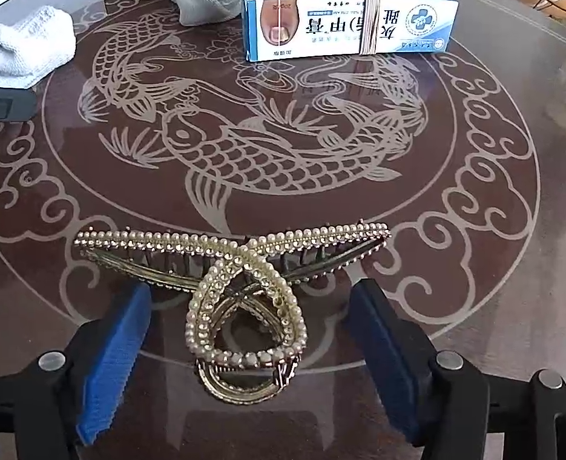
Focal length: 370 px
Q1. Estimate the camera's range to point (x=34, y=114). (Unit: mm) Tell me briefly.
A1. Approximately 172 mm.

Q2. Estimate the camera's range to point (x=432, y=182). (Unit: mm) Tell me briefly.
A2. Approximately 162 mm.

Q3. Estimate the camera's range to point (x=218, y=391). (Unit: mm) Tell me briefly.
A3. Approximately 102 mm.

